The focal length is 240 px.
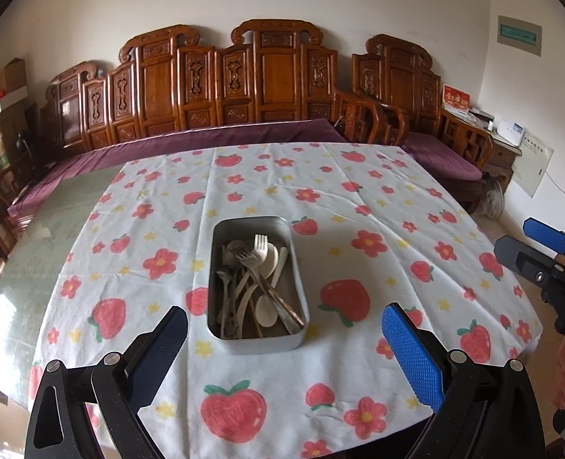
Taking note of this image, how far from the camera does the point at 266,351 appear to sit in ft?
0.896

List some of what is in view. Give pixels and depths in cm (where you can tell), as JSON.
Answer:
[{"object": "strawberry tablecloth", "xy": [364, 207], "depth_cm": 51.6}, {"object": "carved wooden sofa", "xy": [270, 81], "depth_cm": 118.0}, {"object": "glass-topped table", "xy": [50, 238]}, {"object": "grey metal tray", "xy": [216, 262]}]

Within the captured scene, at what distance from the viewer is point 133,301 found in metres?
0.324

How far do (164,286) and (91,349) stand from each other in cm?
16.9

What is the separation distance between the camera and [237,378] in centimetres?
25.4

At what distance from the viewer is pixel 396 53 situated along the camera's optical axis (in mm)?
1115

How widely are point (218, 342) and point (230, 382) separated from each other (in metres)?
0.057

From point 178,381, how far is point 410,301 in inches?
14.16

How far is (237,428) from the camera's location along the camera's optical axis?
0.205m

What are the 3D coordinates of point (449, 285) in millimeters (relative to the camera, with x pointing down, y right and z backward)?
(99, 306, -357)

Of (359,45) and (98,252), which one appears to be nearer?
(98,252)

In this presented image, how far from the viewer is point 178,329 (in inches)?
3.88

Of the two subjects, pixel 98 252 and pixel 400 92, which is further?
pixel 400 92

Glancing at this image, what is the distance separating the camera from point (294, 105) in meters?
1.261

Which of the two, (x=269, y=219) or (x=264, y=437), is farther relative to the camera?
(x=269, y=219)

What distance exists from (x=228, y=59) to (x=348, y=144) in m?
0.892

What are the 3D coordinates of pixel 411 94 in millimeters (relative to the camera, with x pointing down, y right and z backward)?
(-905, 852, -1261)

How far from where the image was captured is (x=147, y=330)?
290 millimetres
